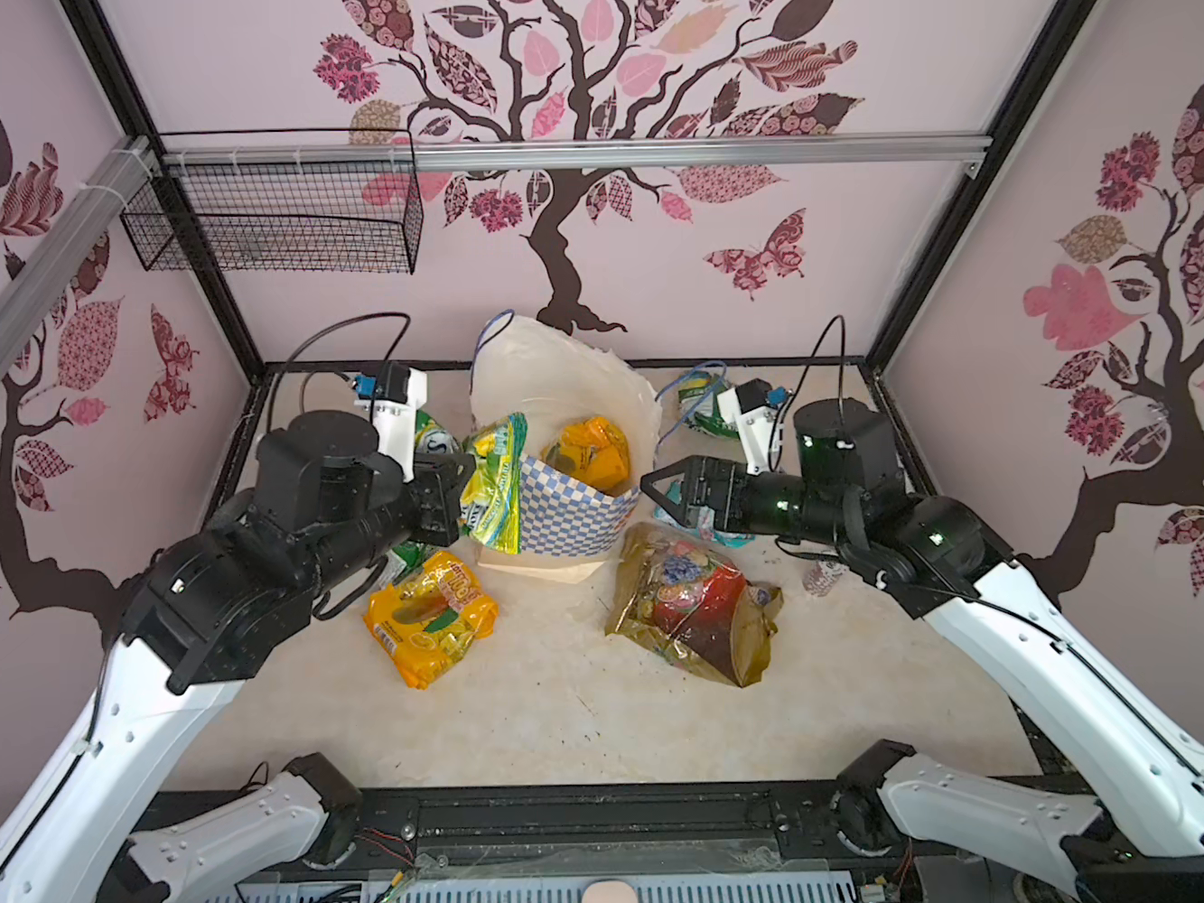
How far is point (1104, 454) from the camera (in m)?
0.783
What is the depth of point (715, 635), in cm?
84.4
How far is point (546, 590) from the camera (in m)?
0.952
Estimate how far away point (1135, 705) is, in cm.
41.5
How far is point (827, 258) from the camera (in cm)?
113.6
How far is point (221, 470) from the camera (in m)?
1.159
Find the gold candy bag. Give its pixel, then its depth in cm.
(676, 593), 87.7 cm
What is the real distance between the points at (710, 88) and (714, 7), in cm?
10.1
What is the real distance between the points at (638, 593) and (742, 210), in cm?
63.2
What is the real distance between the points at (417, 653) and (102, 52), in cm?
84.5
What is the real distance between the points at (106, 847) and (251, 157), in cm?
83.4
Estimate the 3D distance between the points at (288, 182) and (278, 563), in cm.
71.0
